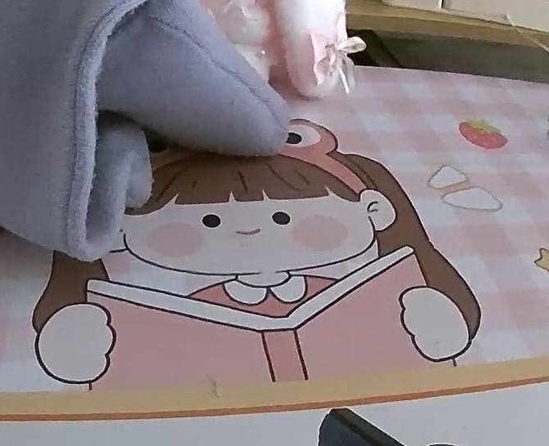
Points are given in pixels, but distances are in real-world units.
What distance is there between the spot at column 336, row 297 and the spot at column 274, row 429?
78 millimeters.
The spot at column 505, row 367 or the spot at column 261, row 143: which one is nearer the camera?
The spot at column 505, row 367.
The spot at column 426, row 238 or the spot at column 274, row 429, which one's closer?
The spot at column 274, row 429.
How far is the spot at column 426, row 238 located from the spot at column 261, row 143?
107 millimeters.
